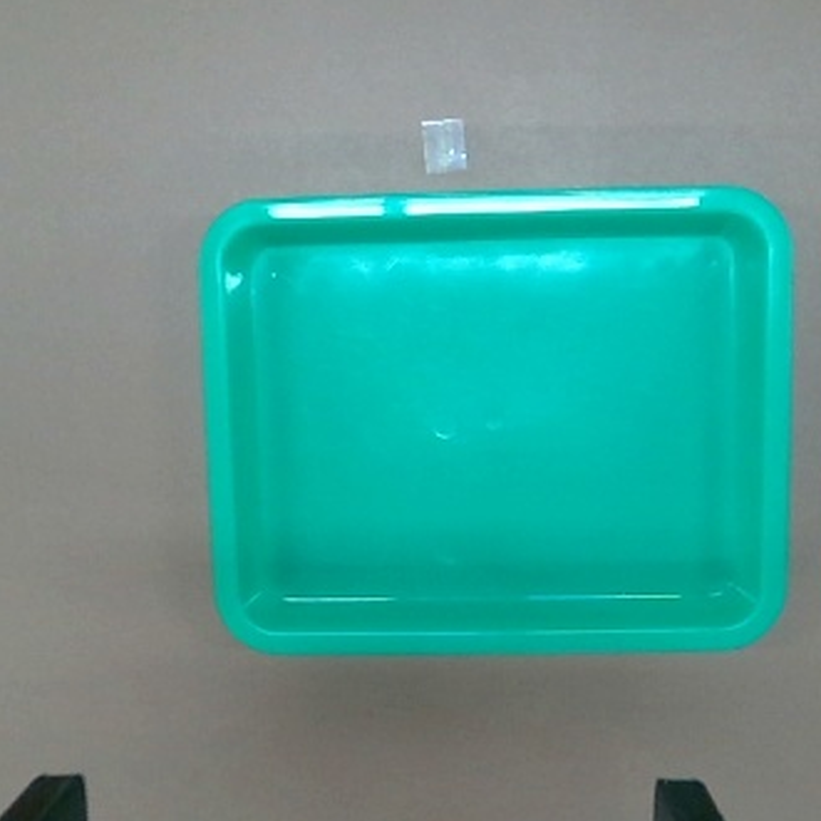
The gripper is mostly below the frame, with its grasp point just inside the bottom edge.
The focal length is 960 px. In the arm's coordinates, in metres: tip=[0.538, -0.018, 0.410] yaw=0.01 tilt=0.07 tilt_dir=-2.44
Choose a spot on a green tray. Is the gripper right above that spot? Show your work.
Green tray: pixel (502, 408)
Where the gripper would land: (455, 447)
Error right in the image ≈ 0.028 m
Error up in the image ≈ 0.024 m
Image right, in the arm's axes = (cos(yaw), sin(yaw)) = (cos(0.01), sin(0.01)) = (1.000, 0.010)
Image up, in the arm's axes = (-sin(yaw), cos(yaw)) = (-0.010, 1.000)
Move = error right · image right + error up · image up = 0.028 · (1.000, 0.010) + 0.024 · (-0.010, 1.000) = (0.028, 0.024) m
Goal = tip + move = (0.538, -0.018) + (0.028, 0.024) = (0.566, 0.006) m
Distance to move = √(0.028² + 0.024²) = 0.037 m
Lined up (within 0.02 m)? 0.037 ≥ 0.02, so no
